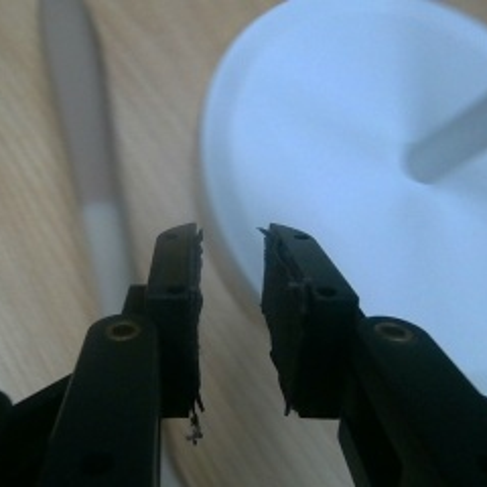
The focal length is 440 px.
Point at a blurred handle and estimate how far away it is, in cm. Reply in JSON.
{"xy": [84, 122], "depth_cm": 20.0}
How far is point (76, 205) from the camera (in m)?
0.186
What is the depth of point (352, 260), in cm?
18.8
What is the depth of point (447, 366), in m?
0.063
